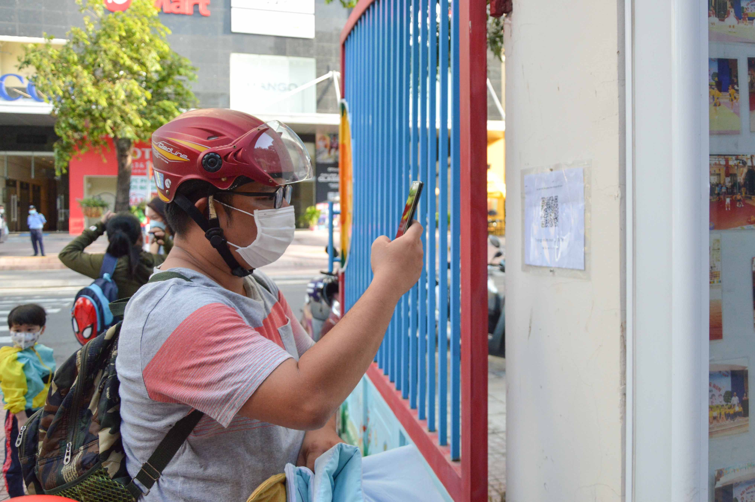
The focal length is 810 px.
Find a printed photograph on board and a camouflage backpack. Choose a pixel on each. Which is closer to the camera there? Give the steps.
Printed photograph on board: pixel (716, 289), depth ≈ 140.8 cm
Camouflage backpack: pixel (90, 428), depth ≈ 166.7 cm
Depths: 140.8 < 166.7
Answer: printed photograph on board
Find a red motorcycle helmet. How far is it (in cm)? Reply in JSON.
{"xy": [224, 161], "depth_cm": 164.2}
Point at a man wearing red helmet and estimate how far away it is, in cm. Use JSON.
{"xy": [240, 318], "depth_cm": 152.4}
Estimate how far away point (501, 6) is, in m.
1.925
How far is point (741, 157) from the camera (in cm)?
139.2
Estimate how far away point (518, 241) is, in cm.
188.1
